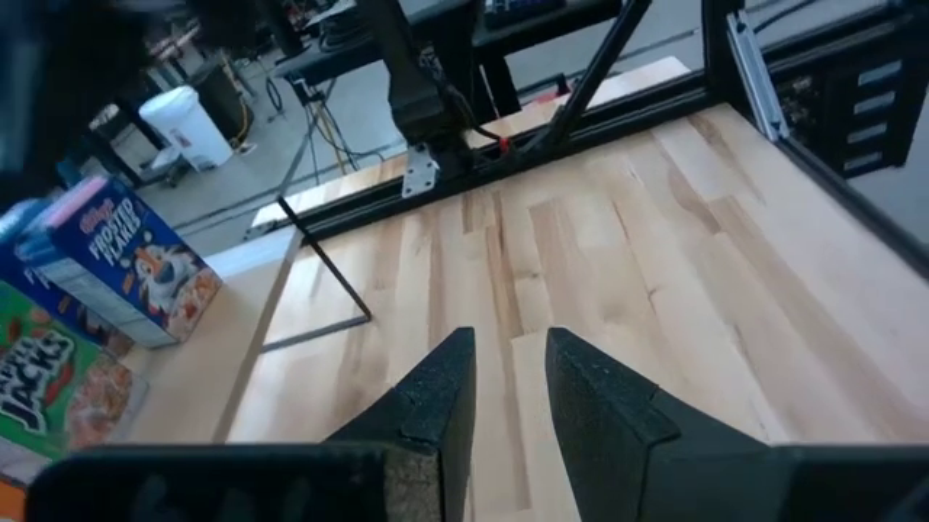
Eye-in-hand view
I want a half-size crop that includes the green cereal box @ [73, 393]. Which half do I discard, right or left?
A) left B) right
B
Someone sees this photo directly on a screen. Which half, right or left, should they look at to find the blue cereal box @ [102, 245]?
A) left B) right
A
